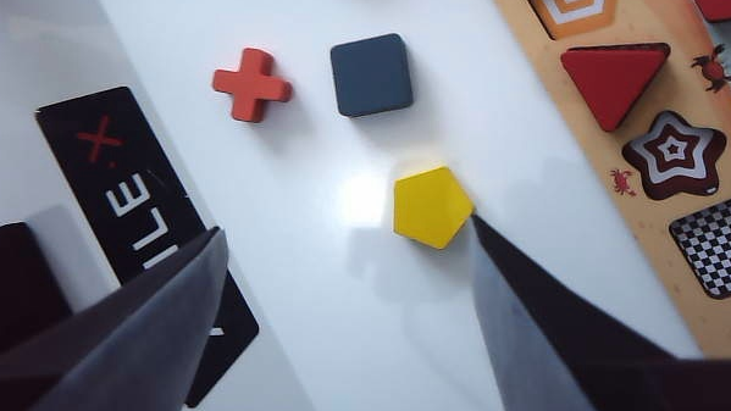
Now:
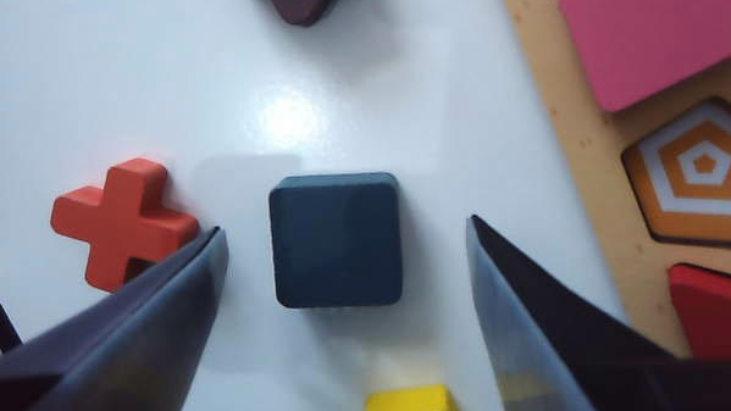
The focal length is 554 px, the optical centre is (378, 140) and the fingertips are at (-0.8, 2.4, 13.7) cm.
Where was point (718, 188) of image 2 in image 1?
[582, 0]
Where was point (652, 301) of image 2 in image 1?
[560, 79]
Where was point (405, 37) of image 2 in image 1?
out of view
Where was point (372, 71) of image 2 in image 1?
out of view
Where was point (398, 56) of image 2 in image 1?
out of view
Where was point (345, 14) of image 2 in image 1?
out of view
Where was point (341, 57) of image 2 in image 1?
out of view
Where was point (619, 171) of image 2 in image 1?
[526, 5]
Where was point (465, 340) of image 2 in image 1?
[455, 135]
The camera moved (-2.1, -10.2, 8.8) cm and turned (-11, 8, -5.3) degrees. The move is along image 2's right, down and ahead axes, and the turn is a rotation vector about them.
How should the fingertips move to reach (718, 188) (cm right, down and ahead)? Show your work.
In image 1: (582, 0)
Lens distortion: small
Corrected for the turn = (582, 0) rotated by (11, -8, 5.3) degrees = (525, -94)
Shift in y = -94 - 188 = -282 px
Pixels from centre = -94 - 140 = -234 px
Depth = (focal length * move down - pixels from centre * move ahead) / shift = (554 * (-10.2) - (-234) * 8.8) / (-282) = (-5650.8 - (-2059.2)) / (-282) = -3591.6 / (-282) = 12.7 cm
Right of the camera = (x - centre x) * depth / focal length = (718 - 378) * 12.7 / 554 = 7.8 cm
Down from the camera = (y - centre y) * depth / focal length = (188 - 140) * 12.7 / 554 = 1.1 cm
Offset = (right, down, depth) - fingertips = (7.8, 1.1, 12.7) - (-0.8, 2.4, 13.7) = (8.6, -1.3, -1.0) cm
Between the fingers? no
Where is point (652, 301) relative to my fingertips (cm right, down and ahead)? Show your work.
In image 1: (560, 79)
Lens distortion: small
Corrected for the turn = (560, 79) rotated by (11, -8, 5.3) degrees = (492, -14)
Shift in y = -14 - 301 = -315 px
Pixels from centre = -14 - 140 = -154 px
Depth = (focal length * move down - pixels from centre * move ahead) / shift = (554 * (-10.2) - (-154) * 8.8) / (-315) = (-5650.8 - (-1355.2)) / (-315) = -4295.6 / (-315) = 13.6 cm
Right of the camera = (x - centre x) * depth / focal length = (652 - 378) * 13.6 / 554 = 6.7 cm
Down from the camera = (y - centre y) * depth / focal length = (301 - 140) * 13.6 / 554 = 4.0 cm
Offset = (right, down, depth) - fingertips = (6.7, 4.0, 13.6) - (-0.8, 2.4, 13.7) = (7.5, 1.6, -0.1) cm
Between the fingers? no
